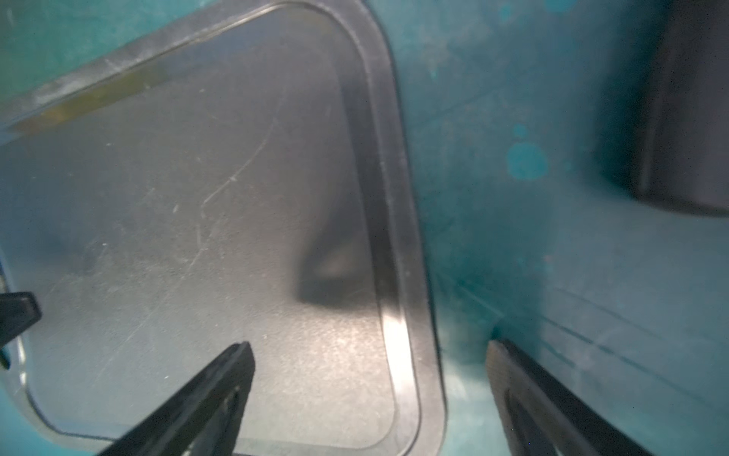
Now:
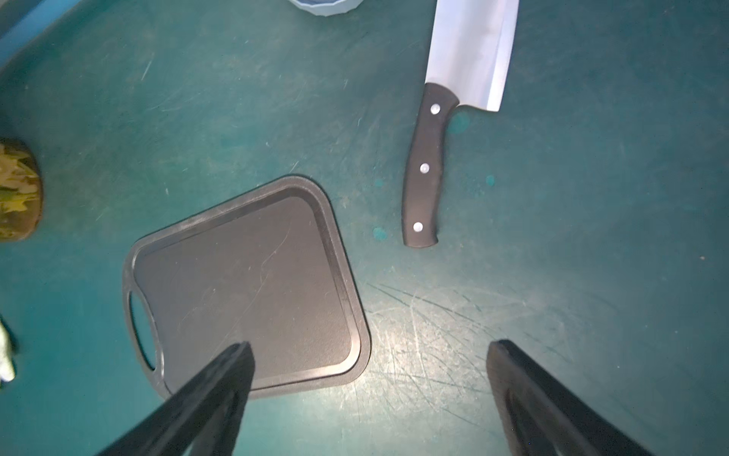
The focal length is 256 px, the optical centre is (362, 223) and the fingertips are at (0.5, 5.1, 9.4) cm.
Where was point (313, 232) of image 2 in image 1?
[335, 136]
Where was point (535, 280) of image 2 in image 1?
out of view
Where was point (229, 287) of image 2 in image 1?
[133, 245]
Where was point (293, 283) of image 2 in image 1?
[270, 258]
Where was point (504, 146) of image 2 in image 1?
out of view
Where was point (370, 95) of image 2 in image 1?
out of view
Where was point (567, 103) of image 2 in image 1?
out of view
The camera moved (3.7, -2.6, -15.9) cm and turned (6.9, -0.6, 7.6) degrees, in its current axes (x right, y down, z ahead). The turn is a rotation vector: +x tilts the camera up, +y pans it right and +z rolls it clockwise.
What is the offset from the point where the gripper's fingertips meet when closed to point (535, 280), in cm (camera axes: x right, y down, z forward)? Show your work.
Same point in image 1: out of view, so can't triangulate
Estimated depth ≈ 21.5 cm
Right of the camera ≈ 14.7 cm
Down from the camera ≈ 4.5 cm
Offset = (right, down, depth) - fingertips = (14.7, 4.5, 21.5) - (0.5, 5.1, 9.4) = (14.2, -0.6, 12.1) cm
Between the fingers? no
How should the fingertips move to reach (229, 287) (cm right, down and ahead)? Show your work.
Same point in image 1: (133, 245)
Lens distortion: small
Corrected for the turn = (133, 245) rotated by (-6.9, 0.6, -7.6) degrees = (139, 307)
Shift in x = 139 - 229 = -90 px
Pixels from centre = 139 - 362 = -223 px
Depth = (focal length · move right - pixels from centre · move ahead) / shift = (256 · 3.7 - (-223) · (-15.9)) / (-90) = (947.2 - 3545.7) / (-90) = -2598.5 / (-90) = 28.9 cm
Right of the camera ≈ -15.1 cm
Down from the camera ≈ 6.8 cm
Offset = (right, down, depth) - fingertips = (-15.1, 6.8, 28.9) - (0.5, 5.1, 9.4) = (-15.6, 1.7, 19.5) cm
Between the fingers? no
